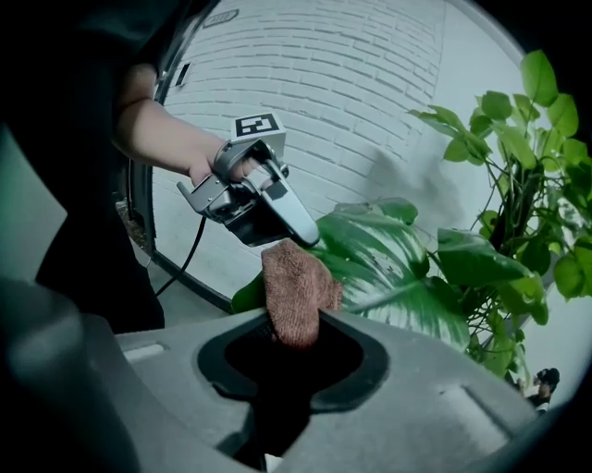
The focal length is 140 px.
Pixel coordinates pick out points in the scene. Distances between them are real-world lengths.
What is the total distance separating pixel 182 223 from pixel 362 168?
3.280ft

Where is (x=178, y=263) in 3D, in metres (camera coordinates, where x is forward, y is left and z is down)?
(0.888, 0.920, 0.211)

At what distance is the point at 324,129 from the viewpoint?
0.427 m

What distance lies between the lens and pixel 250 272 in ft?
2.448

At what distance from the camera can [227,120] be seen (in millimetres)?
466

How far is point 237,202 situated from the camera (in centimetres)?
17.5

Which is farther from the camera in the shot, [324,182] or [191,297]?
[191,297]

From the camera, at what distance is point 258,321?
7.3cm

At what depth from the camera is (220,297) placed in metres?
0.860

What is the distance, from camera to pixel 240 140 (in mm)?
131

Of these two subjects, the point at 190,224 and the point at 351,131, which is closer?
the point at 351,131

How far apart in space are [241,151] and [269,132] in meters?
0.040

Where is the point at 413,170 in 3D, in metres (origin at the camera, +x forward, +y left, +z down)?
(0.403, -0.428, -0.246)

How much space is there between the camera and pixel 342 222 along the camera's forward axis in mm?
164

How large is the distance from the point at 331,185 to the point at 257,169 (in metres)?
0.407

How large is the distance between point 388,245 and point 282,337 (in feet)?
0.488

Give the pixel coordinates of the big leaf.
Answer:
[399, 268]

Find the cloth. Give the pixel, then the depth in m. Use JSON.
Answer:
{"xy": [296, 291], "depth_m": 0.085}

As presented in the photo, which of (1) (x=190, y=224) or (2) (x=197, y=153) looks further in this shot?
(1) (x=190, y=224)
